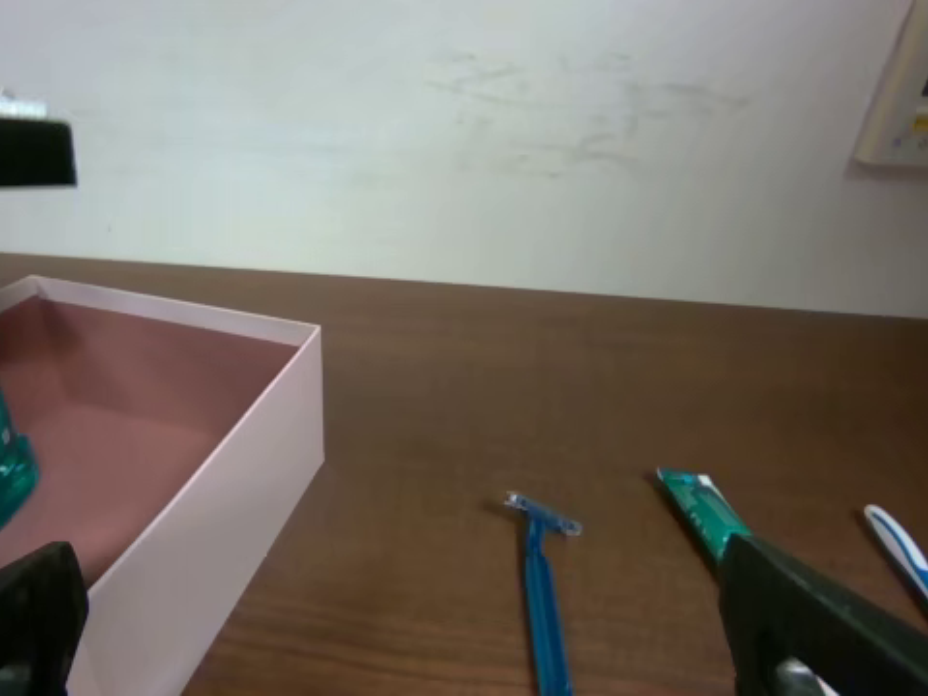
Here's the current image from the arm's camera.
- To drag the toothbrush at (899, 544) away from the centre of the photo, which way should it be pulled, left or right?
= right
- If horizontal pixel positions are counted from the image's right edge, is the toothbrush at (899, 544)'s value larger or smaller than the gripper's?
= smaller
